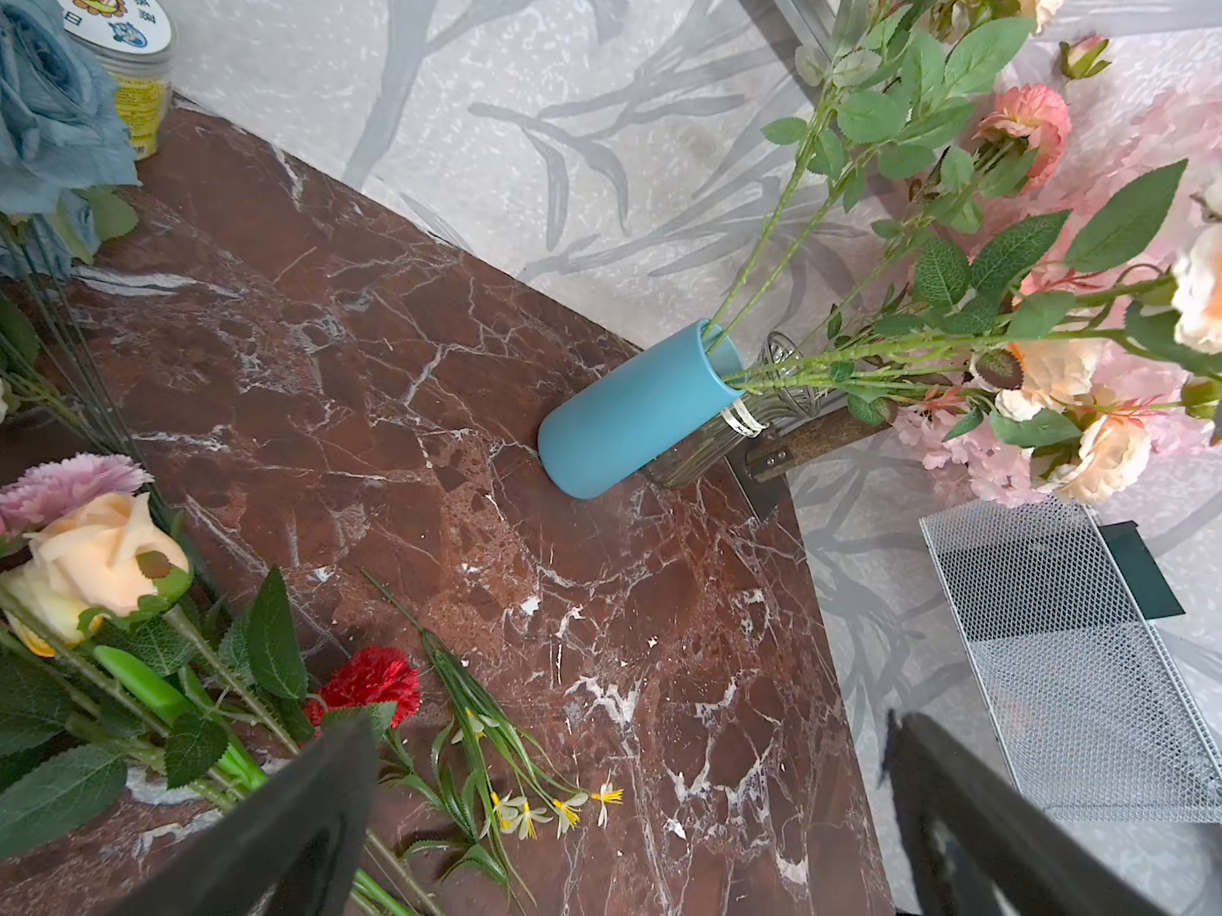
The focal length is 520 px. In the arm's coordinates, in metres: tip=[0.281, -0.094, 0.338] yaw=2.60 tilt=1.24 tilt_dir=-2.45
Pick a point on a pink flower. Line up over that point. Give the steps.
Pink flower: pixel (53, 491)
Where the gripper would land: (224, 818)
Offset right in the image ≈ -0.128 m
Offset up in the image ≈ 0.114 m
Image right, in the arm's axes = (cos(yaw), sin(yaw)) = (cos(2.60), sin(2.60)) = (-0.857, 0.516)
Image up, in the arm's axes = (-sin(yaw), cos(yaw)) = (-0.516, -0.857)
Move = offset right · image right + offset up · image up = -0.128 · (-0.857, 0.516) + 0.114 · (-0.516, -0.857) = (0.051, -0.164) m
Target = tip + move = (0.281, -0.094) + (0.051, -0.164) = (0.332, -0.258) m
Length of the move = √(0.051² + (-0.164)²) = 0.172 m
Lined up before moving (within 0.02 m)? 0.172 ≥ 0.02, so no
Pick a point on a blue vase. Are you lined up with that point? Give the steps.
Blue vase: pixel (627, 419)
Where the gripper would land: (224, 818)
Offset right in the image ≈ 0.177 m
Offset up in the image ≈ 0.285 m
Image right, in the arm's axes = (cos(yaw), sin(yaw)) = (cos(2.60), sin(2.60)) = (-0.857, 0.516)
Image up, in the arm's axes = (-sin(yaw), cos(yaw)) = (-0.516, -0.857)
Move = offset right · image right + offset up · image up = 0.177 · (-0.857, 0.516) + 0.285 · (-0.516, -0.857) = (-0.299, -0.153) m
Target = tip + move = (0.281, -0.094) + (-0.299, -0.153) = (-0.018, -0.247) m
Length of the move = √((-0.299)² + (-0.153)²) = 0.336 m
Lined up (within 0.02 m)? 0.336 ≥ 0.02, so no
